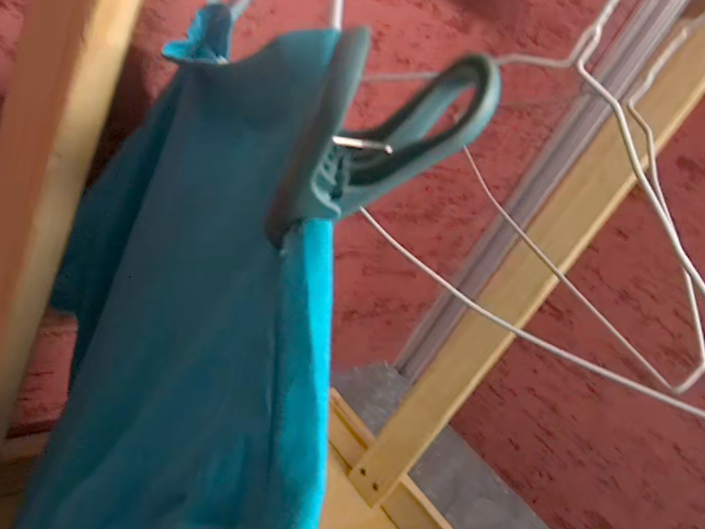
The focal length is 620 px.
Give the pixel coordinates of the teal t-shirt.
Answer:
(178, 440)

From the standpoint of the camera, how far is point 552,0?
0.753 meters

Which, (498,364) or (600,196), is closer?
(600,196)

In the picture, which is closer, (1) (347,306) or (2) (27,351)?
(2) (27,351)

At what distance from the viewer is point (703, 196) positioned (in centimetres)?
89.7

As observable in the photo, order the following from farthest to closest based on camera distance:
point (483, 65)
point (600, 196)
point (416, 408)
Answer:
point (416, 408) > point (600, 196) > point (483, 65)

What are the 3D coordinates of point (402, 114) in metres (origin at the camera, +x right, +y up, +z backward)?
(0.008, 0.027, -0.129)

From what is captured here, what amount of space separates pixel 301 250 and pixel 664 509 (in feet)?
3.028

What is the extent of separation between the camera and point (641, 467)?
0.923 m

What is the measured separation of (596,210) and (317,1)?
0.976 feet

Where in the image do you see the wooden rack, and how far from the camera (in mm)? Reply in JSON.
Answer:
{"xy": [54, 201], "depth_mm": 200}

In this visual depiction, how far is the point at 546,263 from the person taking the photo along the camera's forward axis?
25.12 inches

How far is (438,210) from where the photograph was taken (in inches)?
34.04

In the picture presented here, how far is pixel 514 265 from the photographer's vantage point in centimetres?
65.4

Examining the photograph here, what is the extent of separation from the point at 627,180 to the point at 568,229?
57 mm

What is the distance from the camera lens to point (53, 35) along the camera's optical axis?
19.0cm

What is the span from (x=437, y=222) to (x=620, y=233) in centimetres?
24.3

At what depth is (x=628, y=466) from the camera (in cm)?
93.2

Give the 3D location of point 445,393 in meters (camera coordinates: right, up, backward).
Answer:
(0.090, -0.129, -0.691)
